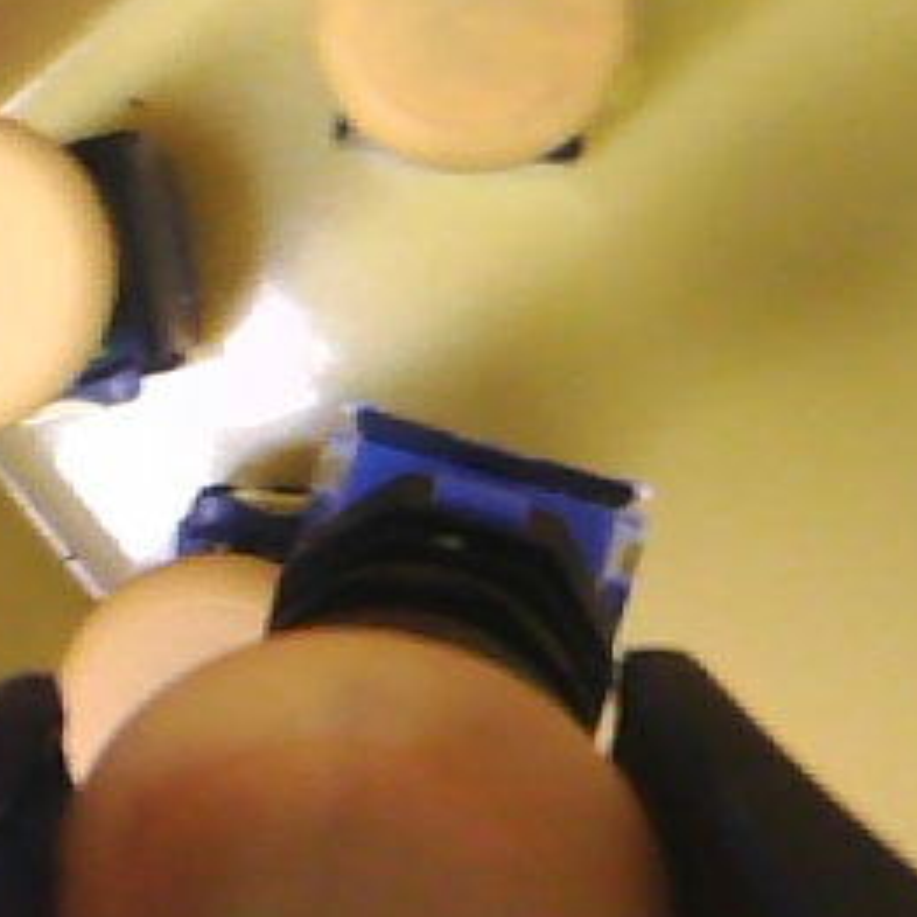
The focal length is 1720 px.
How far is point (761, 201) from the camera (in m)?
0.27
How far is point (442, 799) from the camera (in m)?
0.09
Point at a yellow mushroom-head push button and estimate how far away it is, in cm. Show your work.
Position in the image: (474, 12)
Endpoints: (316, 3), (631, 3)
Apparent size = 631 - 316 = 315 px
Real size ≈ 3.6 cm
Distance from the camera = focal length * real size / apparent size = 1720 * 3.6 / 315 = 19.7 cm
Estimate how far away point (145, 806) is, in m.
0.10
